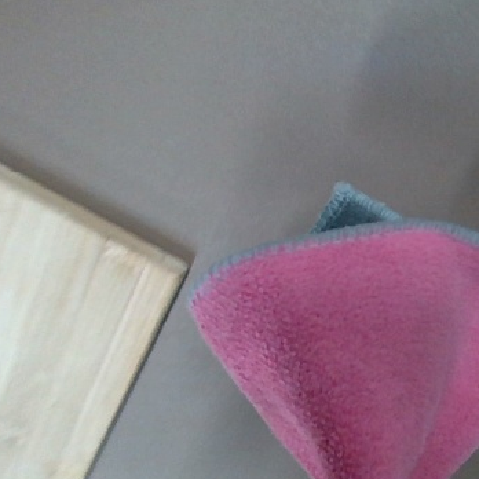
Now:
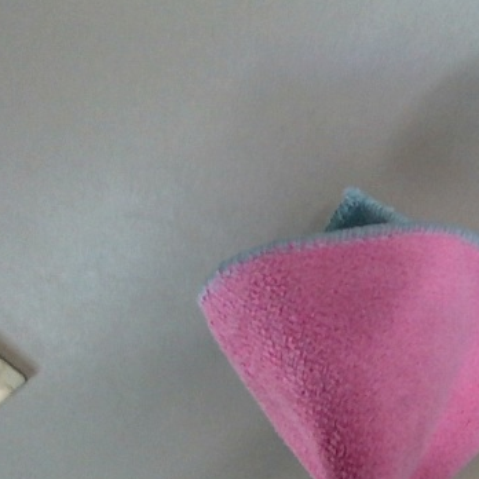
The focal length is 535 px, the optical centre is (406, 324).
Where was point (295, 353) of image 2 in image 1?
moved
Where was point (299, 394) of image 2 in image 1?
moved
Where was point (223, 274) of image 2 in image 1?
moved
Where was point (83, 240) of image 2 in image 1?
[196, 60]
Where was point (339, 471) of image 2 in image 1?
moved
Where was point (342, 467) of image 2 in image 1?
moved
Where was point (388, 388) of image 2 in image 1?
moved
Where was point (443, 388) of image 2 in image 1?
moved
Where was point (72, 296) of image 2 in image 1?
[204, 140]
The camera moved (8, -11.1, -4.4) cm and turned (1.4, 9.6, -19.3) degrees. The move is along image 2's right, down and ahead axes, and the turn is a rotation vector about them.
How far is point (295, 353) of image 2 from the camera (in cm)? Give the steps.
Same point in image 1: it moved, so can't triangulate
Depth by eye ≈ 14.6 cm
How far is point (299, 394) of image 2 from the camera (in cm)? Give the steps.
Same point in image 1: it moved, so can't triangulate
Depth by eye ≈ 14.3 cm
